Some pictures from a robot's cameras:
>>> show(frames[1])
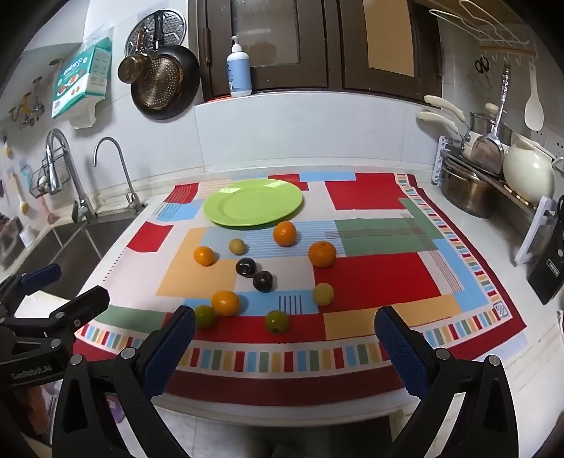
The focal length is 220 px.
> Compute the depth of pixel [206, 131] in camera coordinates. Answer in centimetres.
51.4 cm
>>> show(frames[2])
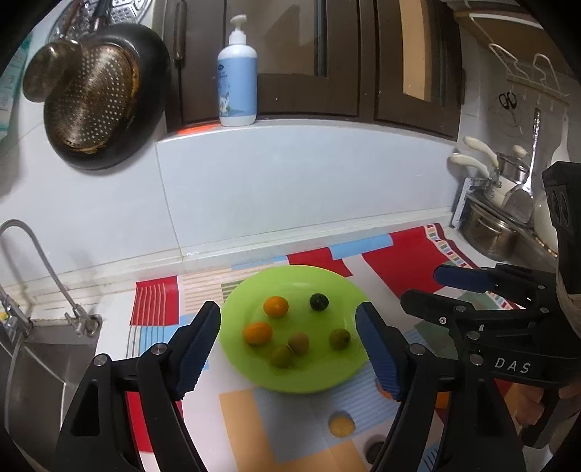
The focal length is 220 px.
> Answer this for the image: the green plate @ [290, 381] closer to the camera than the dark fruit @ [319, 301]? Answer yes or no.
yes
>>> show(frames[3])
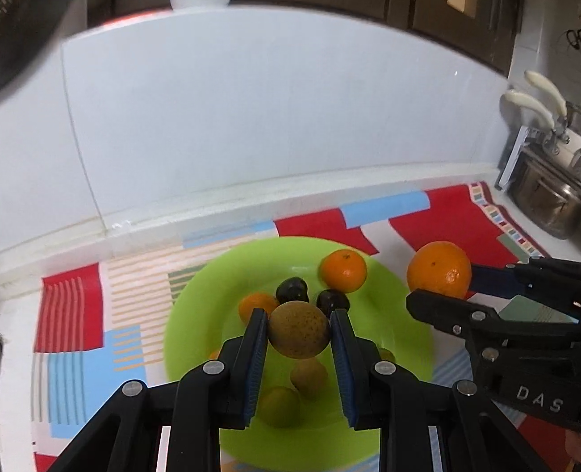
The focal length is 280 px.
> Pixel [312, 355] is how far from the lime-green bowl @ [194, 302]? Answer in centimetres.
14.5 cm
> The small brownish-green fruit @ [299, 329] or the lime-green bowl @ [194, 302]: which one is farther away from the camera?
the lime-green bowl
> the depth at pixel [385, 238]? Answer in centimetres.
32.7 cm
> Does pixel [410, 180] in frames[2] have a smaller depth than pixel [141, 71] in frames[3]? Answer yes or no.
no
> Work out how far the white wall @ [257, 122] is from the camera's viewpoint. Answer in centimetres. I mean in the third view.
25.3 cm
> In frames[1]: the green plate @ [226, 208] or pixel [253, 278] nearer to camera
pixel [253, 278]
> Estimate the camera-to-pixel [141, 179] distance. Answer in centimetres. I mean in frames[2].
27.3 cm
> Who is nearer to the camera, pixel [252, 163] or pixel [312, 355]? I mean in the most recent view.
pixel [312, 355]
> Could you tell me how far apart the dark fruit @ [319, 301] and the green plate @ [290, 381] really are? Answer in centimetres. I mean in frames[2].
12.3 cm
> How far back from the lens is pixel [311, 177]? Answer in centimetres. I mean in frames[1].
56.9 cm
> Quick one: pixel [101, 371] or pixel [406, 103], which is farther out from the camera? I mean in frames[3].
pixel [406, 103]
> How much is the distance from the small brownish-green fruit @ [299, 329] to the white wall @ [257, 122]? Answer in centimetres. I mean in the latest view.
21.3 cm
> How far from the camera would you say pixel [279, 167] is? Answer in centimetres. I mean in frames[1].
57.2 cm
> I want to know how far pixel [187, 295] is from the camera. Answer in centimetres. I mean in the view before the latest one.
34.1 cm
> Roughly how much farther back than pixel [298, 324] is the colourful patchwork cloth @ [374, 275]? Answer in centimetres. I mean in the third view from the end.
5.3 cm
